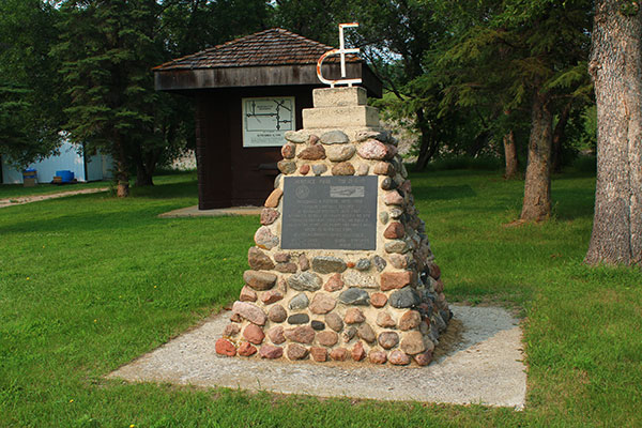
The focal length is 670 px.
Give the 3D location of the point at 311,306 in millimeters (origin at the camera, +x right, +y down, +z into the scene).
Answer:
(-75, 762, 5492)

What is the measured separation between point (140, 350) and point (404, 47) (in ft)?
95.9

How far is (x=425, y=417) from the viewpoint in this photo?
416 cm

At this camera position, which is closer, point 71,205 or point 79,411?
point 79,411

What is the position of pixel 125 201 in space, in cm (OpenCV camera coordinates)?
(-634, -40, 2166)

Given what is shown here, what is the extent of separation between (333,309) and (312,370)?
534 mm

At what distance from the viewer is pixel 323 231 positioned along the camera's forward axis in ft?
18.3

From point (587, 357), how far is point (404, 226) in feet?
5.70

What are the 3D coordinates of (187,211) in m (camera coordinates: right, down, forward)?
(-3.43, -0.07, 17.17)

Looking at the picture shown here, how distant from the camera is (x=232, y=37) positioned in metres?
26.8

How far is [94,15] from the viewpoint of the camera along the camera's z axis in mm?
21312

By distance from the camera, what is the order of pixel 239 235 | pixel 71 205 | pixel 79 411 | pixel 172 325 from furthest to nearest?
1. pixel 71 205
2. pixel 239 235
3. pixel 172 325
4. pixel 79 411

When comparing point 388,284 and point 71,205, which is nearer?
point 388,284

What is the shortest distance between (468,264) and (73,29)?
17.1m

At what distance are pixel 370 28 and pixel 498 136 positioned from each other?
9725 mm

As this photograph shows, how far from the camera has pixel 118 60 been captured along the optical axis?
2112 cm

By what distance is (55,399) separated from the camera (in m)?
4.66

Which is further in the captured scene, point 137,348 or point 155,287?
point 155,287

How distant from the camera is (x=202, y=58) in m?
16.7

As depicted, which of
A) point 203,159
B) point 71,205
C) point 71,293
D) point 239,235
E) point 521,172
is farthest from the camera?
point 521,172

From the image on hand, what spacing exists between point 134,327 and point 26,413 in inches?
78.5

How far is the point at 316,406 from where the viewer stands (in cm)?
439

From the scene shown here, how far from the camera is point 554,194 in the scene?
19312mm
